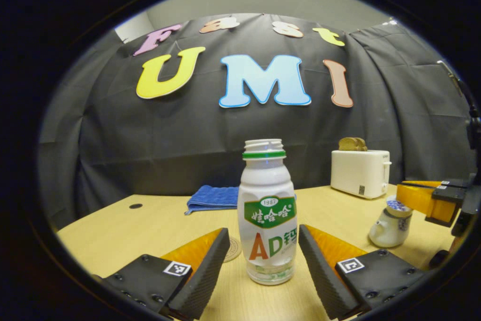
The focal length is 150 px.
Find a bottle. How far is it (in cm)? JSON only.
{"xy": [267, 212], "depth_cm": 11.4}
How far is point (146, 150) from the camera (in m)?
0.52
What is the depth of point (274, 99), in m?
0.54
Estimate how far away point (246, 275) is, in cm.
16.7
